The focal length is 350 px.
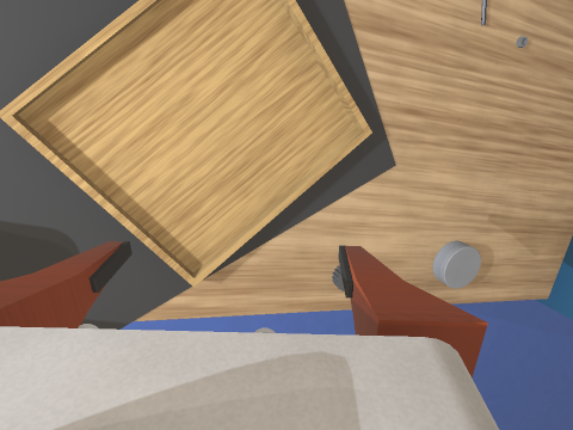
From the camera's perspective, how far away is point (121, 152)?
0.273m

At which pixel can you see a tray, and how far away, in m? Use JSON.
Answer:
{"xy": [193, 122], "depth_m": 0.284}

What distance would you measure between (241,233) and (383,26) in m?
0.224

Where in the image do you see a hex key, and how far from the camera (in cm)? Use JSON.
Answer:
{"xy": [484, 12], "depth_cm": 34.0}

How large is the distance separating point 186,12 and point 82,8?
68mm

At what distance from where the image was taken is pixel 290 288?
367 millimetres

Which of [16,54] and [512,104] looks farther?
[512,104]

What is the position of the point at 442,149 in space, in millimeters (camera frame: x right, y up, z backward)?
(166, 69, -377)

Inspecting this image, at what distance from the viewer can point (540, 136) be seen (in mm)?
418

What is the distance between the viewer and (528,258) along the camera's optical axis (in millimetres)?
479

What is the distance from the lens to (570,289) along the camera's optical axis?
49.5 cm

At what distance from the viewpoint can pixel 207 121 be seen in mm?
287

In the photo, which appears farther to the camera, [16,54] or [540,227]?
[540,227]

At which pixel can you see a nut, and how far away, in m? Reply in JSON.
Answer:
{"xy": [522, 42], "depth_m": 0.368}

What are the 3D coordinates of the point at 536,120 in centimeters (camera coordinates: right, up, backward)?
(29.0, 11.0, -40.8)

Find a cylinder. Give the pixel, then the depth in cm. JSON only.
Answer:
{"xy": [456, 264], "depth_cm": 40.8}

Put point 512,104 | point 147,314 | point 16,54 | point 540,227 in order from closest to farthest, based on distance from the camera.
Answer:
1. point 16,54
2. point 147,314
3. point 512,104
4. point 540,227

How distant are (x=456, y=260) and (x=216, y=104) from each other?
31.4cm

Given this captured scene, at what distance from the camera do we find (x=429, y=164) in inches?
14.83

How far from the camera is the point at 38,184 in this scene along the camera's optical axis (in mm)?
265

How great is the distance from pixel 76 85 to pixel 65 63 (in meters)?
0.018
